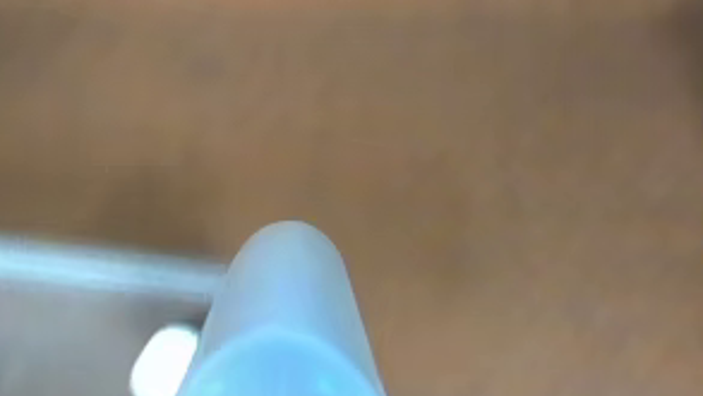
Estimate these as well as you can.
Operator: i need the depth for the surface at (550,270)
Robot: 46 cm.
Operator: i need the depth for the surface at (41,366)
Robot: 45 cm.
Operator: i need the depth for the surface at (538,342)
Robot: 45 cm.
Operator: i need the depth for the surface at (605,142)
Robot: 48 cm.
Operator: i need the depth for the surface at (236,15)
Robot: 50 cm.
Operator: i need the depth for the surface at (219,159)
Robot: 48 cm.
